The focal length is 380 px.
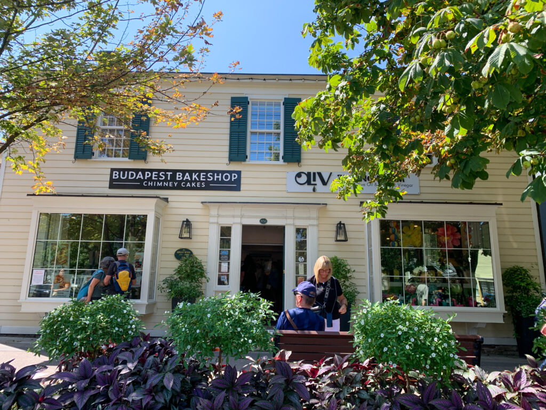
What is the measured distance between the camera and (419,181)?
877 cm

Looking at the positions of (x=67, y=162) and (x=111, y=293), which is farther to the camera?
(x=67, y=162)

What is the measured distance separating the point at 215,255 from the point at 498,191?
667 cm

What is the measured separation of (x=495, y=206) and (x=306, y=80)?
5141 millimetres

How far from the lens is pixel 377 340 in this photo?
9.65ft

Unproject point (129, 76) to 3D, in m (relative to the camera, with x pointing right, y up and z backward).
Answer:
(-1.86, 1.66, -4.87)

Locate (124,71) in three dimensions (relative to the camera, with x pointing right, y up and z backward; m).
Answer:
(-1.90, 1.70, -4.82)

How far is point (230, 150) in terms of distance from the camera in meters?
8.87

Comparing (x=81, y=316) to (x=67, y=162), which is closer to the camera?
(x=81, y=316)

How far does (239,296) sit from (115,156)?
6.90 m

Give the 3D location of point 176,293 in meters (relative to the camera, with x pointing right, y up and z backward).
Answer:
(-1.99, -1.82, -7.72)

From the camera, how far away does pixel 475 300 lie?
7926 millimetres

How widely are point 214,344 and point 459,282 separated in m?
6.80

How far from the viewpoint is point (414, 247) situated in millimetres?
8297

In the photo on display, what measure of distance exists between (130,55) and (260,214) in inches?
178

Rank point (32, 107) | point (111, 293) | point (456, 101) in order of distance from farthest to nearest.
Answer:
point (111, 293)
point (32, 107)
point (456, 101)

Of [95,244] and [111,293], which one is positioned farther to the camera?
[95,244]

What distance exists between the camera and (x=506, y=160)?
29.0 ft

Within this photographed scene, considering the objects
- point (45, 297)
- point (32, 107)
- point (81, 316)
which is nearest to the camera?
point (81, 316)

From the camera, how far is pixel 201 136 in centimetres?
898

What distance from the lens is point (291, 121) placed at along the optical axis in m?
9.05

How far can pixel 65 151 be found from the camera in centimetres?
885

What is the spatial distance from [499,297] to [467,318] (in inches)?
31.5
